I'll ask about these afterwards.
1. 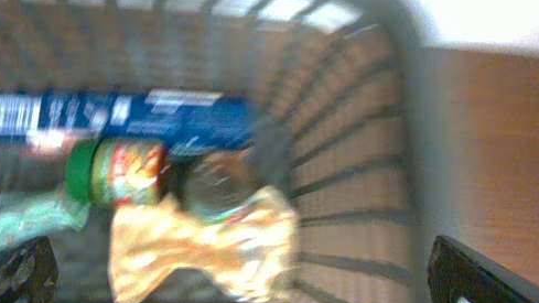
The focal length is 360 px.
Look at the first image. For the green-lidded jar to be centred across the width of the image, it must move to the right.
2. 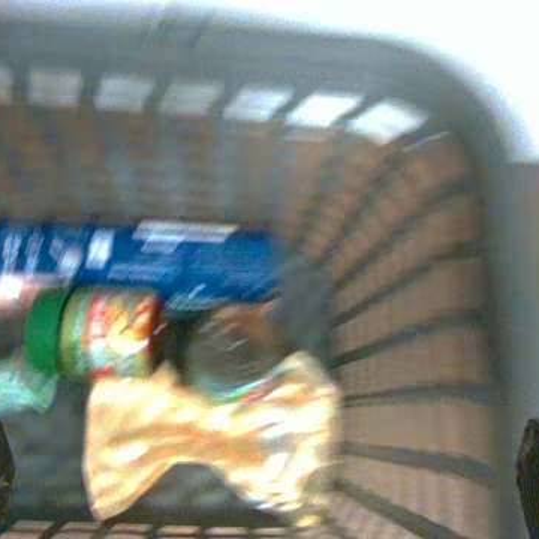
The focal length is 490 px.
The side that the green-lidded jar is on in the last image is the left.
